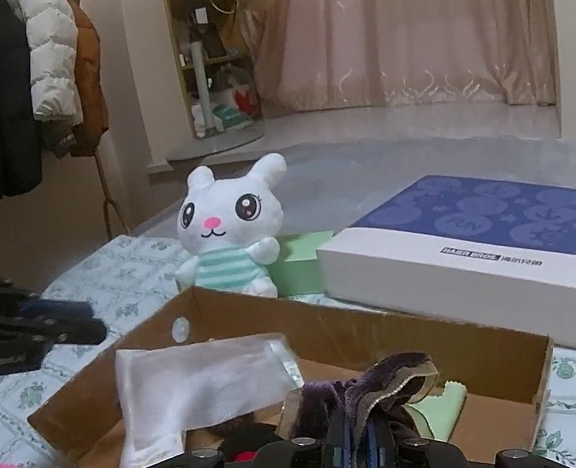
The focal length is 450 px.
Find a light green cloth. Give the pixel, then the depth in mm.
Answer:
[443, 400], 299 mm

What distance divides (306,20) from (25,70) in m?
1.40

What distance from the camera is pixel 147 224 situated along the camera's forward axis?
0.88 meters

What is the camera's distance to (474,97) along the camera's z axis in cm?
177.0

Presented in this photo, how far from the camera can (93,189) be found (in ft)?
5.20

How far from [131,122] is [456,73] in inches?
52.93

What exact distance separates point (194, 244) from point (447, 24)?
169.1 centimetres

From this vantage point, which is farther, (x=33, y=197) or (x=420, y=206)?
(x=33, y=197)

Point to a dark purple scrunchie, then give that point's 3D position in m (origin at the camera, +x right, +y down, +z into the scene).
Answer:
(383,385), at (0.027, 0.043, 0.121)

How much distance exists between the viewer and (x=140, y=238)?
2.646 feet

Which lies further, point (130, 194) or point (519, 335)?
point (130, 194)

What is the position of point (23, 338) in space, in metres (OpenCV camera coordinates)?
(-0.151, 0.051, 0.219)

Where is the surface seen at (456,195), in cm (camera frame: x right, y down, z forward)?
(21.2, -5.4, 54.7)

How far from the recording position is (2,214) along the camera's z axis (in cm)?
125.9

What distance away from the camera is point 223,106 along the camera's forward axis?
6.810 ft

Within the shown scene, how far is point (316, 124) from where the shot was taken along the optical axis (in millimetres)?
1802

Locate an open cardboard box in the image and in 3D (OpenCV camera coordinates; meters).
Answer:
(340, 327), at (0.042, 0.075, 0.356)

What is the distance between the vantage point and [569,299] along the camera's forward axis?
12.20 inches

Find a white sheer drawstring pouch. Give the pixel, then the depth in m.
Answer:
[201, 385], 0.343 m

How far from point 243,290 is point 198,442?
0.573 ft

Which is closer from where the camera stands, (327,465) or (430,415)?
(327,465)

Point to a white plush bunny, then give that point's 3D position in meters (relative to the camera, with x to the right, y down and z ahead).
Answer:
(231, 227), at (-0.059, -0.008, 0.471)
